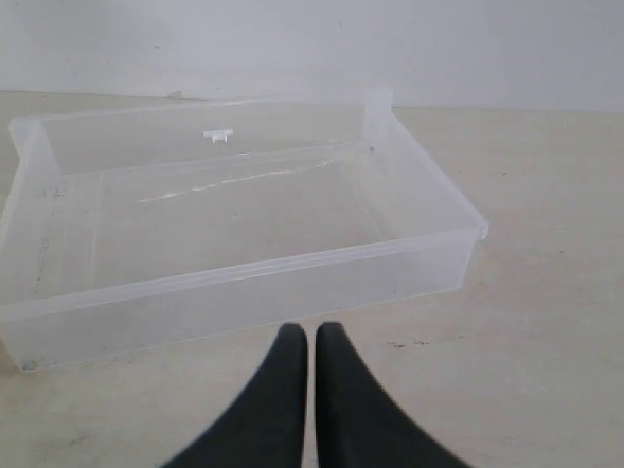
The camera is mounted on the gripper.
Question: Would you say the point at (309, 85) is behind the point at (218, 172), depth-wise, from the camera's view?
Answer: Yes

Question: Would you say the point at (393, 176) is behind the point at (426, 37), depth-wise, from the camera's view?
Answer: No

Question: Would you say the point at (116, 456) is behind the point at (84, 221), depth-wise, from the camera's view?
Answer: No

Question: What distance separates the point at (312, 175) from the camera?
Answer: Approx. 530 mm

